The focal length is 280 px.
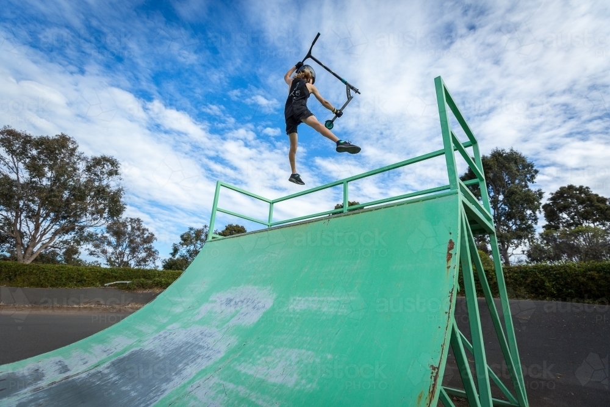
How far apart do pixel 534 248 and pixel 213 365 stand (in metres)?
23.9

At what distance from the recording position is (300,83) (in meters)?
3.73

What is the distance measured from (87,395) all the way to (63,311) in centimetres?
1164

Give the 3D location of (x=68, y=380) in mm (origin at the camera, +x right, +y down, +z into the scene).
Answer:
(-1952, 1461, 2340)

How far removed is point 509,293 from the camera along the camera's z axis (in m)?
6.45

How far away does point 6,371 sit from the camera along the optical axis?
2.64 meters

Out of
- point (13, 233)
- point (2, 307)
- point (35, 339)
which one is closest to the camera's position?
point (35, 339)

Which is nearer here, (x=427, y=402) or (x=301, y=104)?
(x=427, y=402)

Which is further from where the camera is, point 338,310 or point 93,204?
point 93,204

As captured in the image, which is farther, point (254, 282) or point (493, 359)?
point (493, 359)

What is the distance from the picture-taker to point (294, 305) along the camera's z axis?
7.09ft

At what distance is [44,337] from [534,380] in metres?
9.58

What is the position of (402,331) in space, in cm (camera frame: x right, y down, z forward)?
(52, 68, 150)

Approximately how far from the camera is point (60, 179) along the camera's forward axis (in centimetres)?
1767

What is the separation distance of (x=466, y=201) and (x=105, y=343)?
12.7 ft

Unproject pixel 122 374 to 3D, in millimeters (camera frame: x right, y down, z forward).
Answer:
(-1447, 1358, 2244)

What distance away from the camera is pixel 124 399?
1896 mm

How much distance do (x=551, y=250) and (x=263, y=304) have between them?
2285 cm

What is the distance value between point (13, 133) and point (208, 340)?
2255 centimetres

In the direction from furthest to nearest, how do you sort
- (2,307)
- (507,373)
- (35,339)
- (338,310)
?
1. (2,307)
2. (35,339)
3. (507,373)
4. (338,310)

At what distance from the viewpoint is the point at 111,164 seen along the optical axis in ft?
65.4

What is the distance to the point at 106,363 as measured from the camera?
254 centimetres

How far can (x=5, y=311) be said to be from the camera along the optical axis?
9984 millimetres
